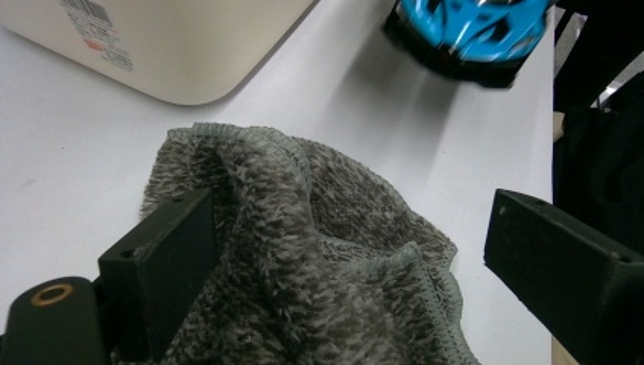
Prompt: how far away is the surface at (277, 241) from the surface at (73, 120)
Response: 16.1 centimeters

Prompt: Along the viewing direction, how far away is the cloth at (319, 251)?
Response: 9.3 centimeters

Prompt: Of the surface at (257, 283) and the surface at (73, 120), which has the smaller depth?
Response: the surface at (257, 283)

Prompt: Calculate the distance from the surface at (257, 283) to the cloth at (319, 251).
Response: 2.2 centimeters

Prompt: The surface at (340, 37) — depth?
Response: 23.4 centimeters

